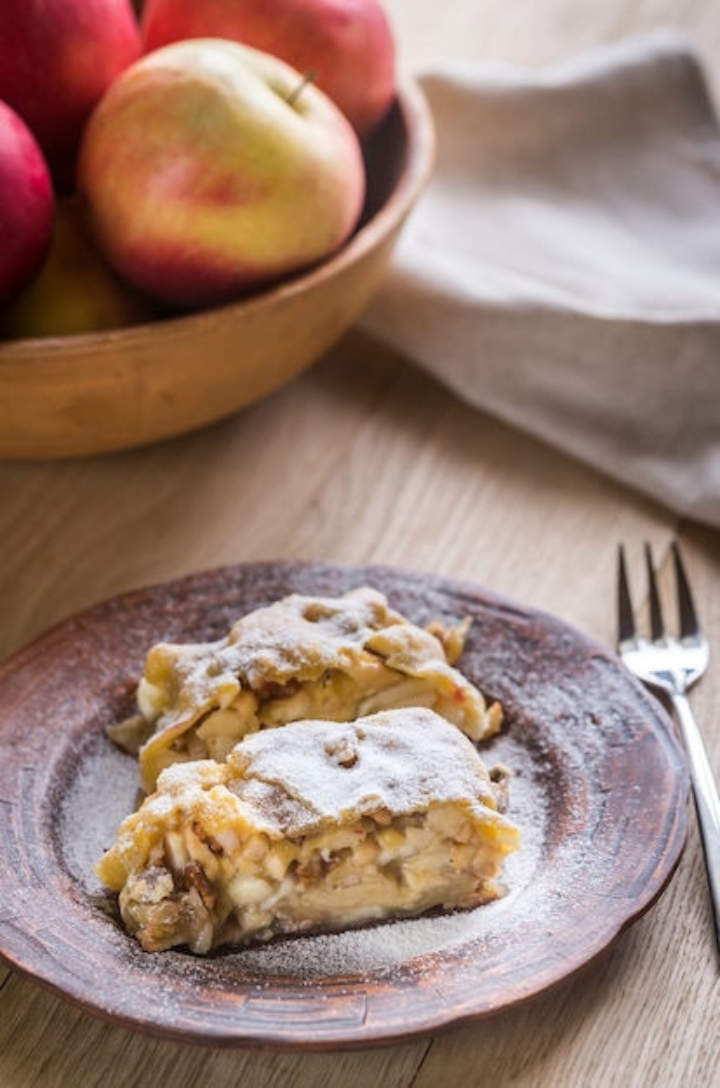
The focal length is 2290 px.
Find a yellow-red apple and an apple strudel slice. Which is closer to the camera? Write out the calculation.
Yellow-red apple: at (218, 171), depth ≈ 68.9 cm
Apple strudel slice: at (313, 833), depth ≈ 56.9 cm
Comparison: 56.9 < 68.9
Closer to the camera: apple strudel slice
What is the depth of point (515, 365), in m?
0.795
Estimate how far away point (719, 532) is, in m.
0.741
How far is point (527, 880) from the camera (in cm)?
58.9
